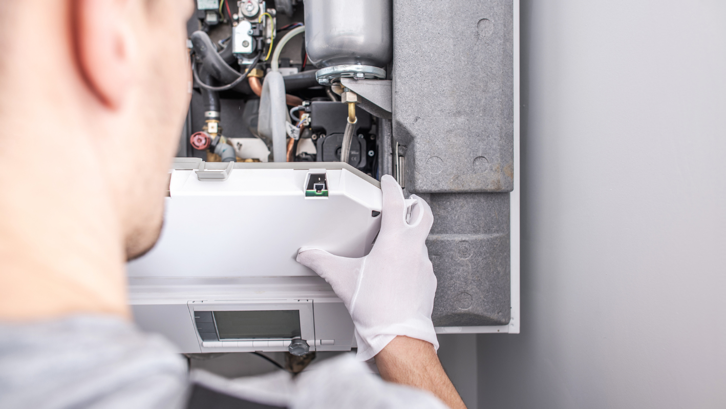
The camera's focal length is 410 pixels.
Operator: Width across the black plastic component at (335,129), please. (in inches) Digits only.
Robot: 4.2
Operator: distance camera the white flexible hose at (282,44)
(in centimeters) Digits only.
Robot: 55.6
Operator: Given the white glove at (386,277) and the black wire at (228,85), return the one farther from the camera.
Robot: black wire
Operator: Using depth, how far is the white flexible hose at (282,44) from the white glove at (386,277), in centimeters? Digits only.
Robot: 35.3
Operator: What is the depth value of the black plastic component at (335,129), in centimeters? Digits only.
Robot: 53.4
